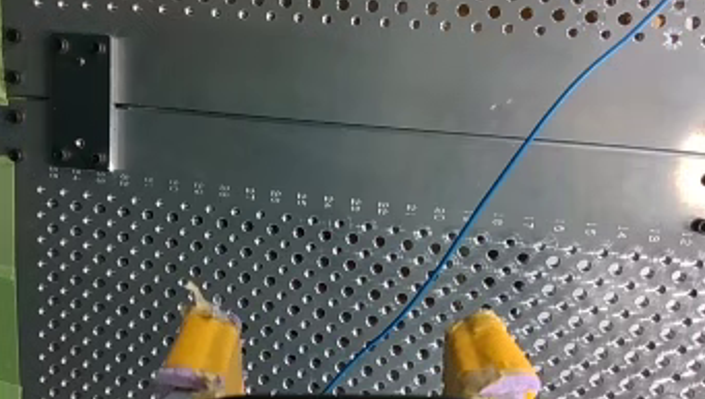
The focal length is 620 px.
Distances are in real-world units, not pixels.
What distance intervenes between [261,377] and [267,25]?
0.262 m

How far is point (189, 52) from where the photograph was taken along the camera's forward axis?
45.3 cm

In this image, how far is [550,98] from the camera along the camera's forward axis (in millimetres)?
416

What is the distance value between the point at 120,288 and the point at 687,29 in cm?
43.7

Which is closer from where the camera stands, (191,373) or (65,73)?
(191,373)

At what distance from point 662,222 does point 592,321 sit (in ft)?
0.262

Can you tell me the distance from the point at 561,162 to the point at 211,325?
1.106ft

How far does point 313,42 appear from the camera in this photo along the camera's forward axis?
43.7 centimetres

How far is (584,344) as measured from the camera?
432mm

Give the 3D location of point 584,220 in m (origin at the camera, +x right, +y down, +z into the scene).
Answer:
(0.155, 0.014, 0.422)

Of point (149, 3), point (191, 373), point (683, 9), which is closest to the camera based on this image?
point (191, 373)

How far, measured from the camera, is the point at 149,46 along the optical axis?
1.499 feet

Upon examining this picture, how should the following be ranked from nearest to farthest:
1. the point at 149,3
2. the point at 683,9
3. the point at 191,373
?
the point at 191,373
the point at 683,9
the point at 149,3

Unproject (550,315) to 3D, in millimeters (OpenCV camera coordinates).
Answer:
(138, 81, 434)

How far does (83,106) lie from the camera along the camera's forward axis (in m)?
0.467

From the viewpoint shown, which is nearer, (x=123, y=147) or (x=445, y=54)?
(x=445, y=54)

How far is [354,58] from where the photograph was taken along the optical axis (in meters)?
0.433

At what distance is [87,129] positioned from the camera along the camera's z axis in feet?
1.538

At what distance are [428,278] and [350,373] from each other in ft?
0.318

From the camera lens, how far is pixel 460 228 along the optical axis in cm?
43.6

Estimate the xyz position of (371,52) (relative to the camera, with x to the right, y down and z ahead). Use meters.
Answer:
(0.013, -0.100, 0.431)

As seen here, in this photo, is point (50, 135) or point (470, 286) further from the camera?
point (50, 135)

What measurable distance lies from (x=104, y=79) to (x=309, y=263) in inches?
7.97
